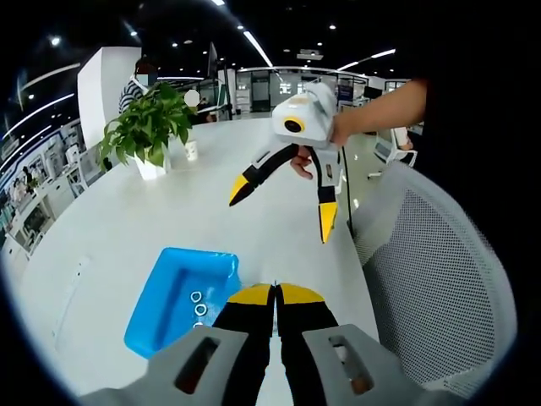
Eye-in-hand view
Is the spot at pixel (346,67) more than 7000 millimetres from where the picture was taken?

No.

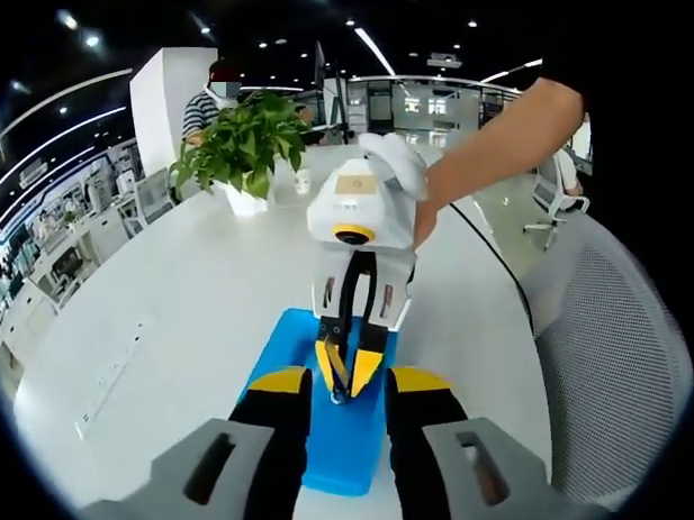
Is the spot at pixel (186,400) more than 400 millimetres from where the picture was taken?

No.

